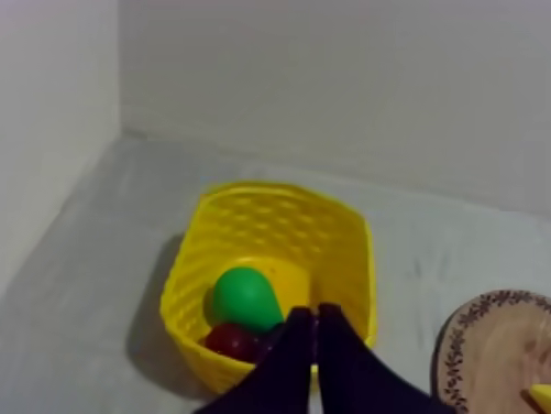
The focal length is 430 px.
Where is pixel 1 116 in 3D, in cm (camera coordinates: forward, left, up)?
(39.5, 30.7, 10.0)

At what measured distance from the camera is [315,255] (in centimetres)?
50.0

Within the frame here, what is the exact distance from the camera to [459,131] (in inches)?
24.15

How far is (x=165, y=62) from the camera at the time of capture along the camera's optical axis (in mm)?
639

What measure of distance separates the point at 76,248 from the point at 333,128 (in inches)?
16.47

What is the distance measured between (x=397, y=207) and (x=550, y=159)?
285 mm

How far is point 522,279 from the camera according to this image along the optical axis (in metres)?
0.544

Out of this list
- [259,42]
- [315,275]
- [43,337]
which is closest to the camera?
[43,337]

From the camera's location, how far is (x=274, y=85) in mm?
631

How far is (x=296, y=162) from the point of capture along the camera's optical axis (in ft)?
2.292

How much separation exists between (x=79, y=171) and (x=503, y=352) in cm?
63.9

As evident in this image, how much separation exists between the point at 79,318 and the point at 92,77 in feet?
1.162

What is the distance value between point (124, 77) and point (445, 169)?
0.555 meters

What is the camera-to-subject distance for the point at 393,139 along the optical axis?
64.5 centimetres

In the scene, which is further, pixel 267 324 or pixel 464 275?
pixel 464 275

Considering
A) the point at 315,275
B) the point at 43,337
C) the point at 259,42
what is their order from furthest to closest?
1. the point at 259,42
2. the point at 315,275
3. the point at 43,337

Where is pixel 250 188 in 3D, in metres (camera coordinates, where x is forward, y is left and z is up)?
(0.475, 0.028, 0.020)

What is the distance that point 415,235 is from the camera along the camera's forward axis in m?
0.598

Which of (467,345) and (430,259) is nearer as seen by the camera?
(467,345)

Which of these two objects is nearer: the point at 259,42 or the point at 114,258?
the point at 114,258

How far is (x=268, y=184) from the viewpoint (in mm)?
479

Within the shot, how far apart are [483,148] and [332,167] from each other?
0.824ft

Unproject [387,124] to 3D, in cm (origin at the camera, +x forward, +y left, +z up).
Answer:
(63.3, -17.2, 12.7)
